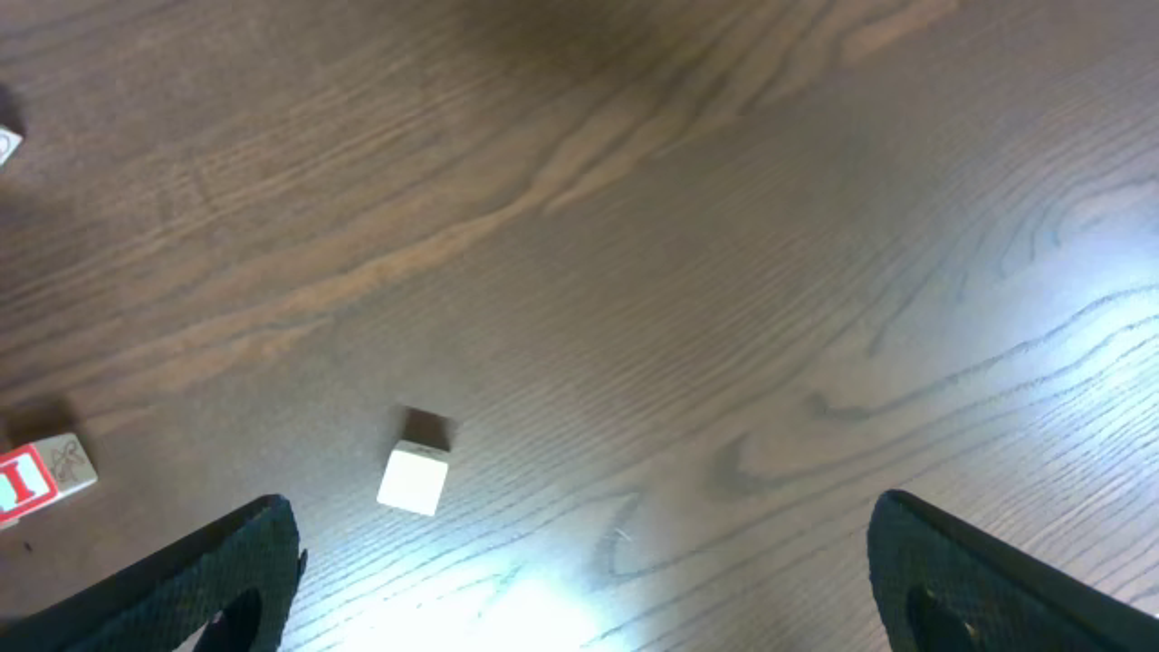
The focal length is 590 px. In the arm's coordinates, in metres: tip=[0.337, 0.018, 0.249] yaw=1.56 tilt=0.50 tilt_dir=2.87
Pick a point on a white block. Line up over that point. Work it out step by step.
White block: pixel (408, 489)
Going straight down, the gripper lands at: (514, 405)
Gap right in the picture ≈ -0.057 m
Gap up in the picture ≈ -0.043 m
Picture right, in the arm's axes = (cos(yaw), sin(yaw)) = (cos(1.56), sin(1.56)) = (0.011, 1.000)
Picture up, in the arm's axes = (-sin(yaw), cos(yaw)) = (-1.000, 0.011)
Move = gap right × picture right + gap up × picture up = -0.057 × (0.011, 1.000) + (-0.043) × (-1.000, 0.011) = (0.042, -0.057) m
Goal = tip + move = (0.337, 0.018) + (0.042, -0.057) = (0.379, -0.039) m
Length of the move = √(0.042² + (-0.057)²) = 0.071 m
Already lined up (within 0.02 m)? 0.071 ≥ 0.02, so no
